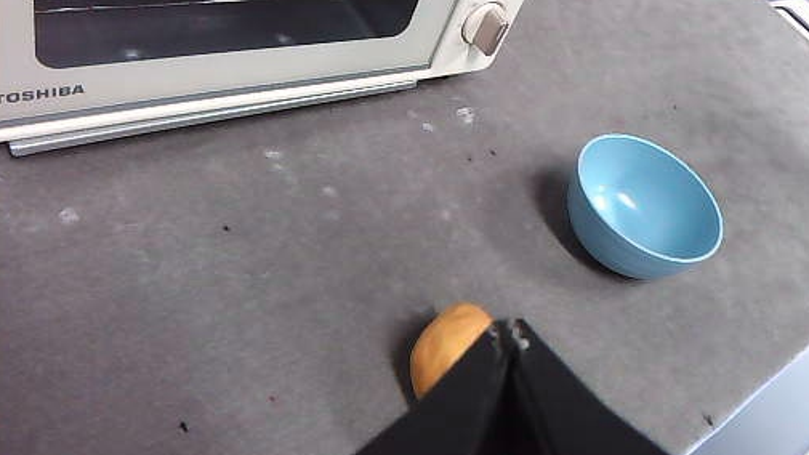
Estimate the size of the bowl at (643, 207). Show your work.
Physical span ≈ 11.7 cm
Edge pixels: (603, 135), (672, 272)
Span in pixels = √((672 − 603)² + (272 − 135)²) = 153 px
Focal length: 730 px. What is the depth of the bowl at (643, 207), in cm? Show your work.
Depth = focal length × physical span ÷ span in pixels = 730 × 11.7 ÷ 153 = 55.8 cm
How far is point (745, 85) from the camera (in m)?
0.829
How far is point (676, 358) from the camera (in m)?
0.511
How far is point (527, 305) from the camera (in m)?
0.486
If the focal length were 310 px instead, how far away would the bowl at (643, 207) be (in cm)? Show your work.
Depth = focal length × physical span ÷ span in pixels = 310 × 11.7 ÷ 153 = 23.7 cm
